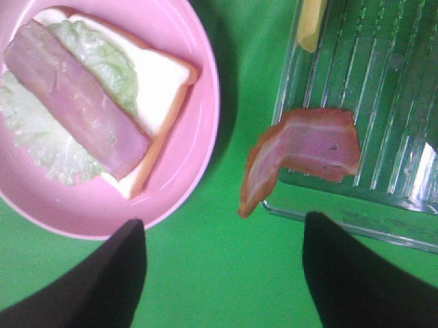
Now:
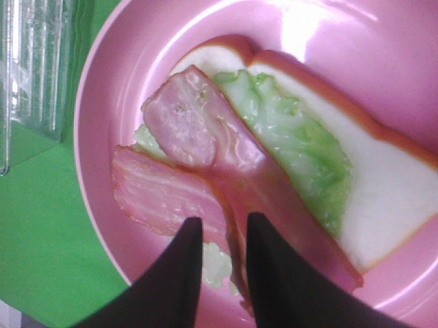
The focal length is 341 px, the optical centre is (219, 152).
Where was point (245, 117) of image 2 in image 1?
[68, 47]
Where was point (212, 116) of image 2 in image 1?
[49, 51]
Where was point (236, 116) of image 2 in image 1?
[63, 48]
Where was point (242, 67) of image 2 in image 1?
[65, 18]
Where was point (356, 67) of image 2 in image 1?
[135, 17]
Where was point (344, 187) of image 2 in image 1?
[131, 81]
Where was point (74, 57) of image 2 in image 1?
out of view
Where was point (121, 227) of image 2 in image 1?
out of view
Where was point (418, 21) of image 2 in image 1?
out of view
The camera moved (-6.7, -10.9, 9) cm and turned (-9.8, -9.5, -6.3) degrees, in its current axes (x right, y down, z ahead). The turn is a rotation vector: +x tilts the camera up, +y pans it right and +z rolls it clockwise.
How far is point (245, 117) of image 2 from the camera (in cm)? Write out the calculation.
Same point in image 1: (68, 47)
Lens distortion: small
Without the rotation = (68, 47) rotated by (9.8, 9.5, 6.3) degrees = (139, -27)
Shift in y = -27 − 117 = -144 px
Pixels from centre = -27 − 152 = -179 px
Depth = (focal length × move down − pixels from centre × move ahead) ÷ shift = (341 × (-10.9) − (-179) × 9) ÷ (-144) = (-3716.9 − (-1611)) ÷ (-144) = -2105.9 ÷ (-144) = 14.6 cm
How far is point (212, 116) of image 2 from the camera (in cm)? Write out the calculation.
Same point in image 1: (49, 51)
Lens distortion: small
Without the rotation = (49, 51) rotated by (9.8, 9.5, 6.3) degrees = (121, -23)
Shift in y = -23 − 116 = -139 px
Pixels from centre = -23 − 152 = -175 px
Depth = (focal length × move down − pixels from centre × move ahead) ÷ shift = (341 × (-10.9) − (-175) × 9) ÷ (-139) = (-3716.9 − (-1575)) ÷ (-139) = -2141.9 ÷ (-139) = 15.4 cm
